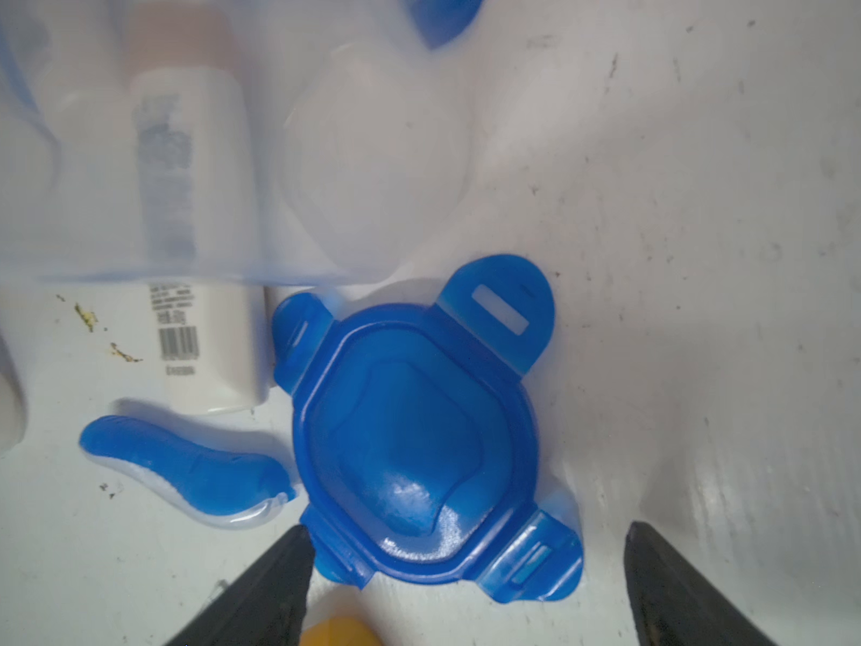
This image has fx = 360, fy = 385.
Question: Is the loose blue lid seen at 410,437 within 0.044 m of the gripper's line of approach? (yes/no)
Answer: yes

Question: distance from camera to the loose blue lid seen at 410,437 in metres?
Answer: 0.111 m

